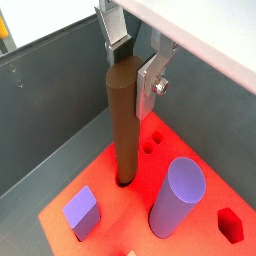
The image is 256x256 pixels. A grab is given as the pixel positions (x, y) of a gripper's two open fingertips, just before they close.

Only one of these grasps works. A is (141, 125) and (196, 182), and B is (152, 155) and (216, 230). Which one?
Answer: B

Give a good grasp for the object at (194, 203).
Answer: [[154, 173], [200, 222]]

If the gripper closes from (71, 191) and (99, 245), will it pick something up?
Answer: Yes

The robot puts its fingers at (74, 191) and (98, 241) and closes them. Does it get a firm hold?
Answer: Yes

